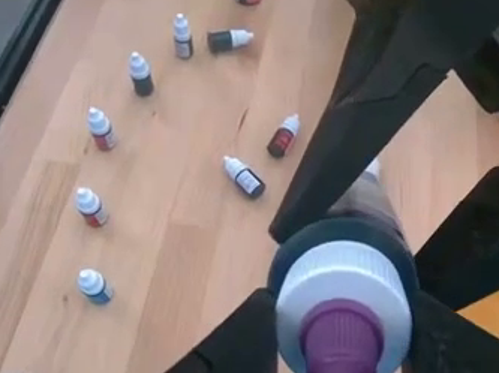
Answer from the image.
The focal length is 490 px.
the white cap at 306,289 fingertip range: 2.0 cm
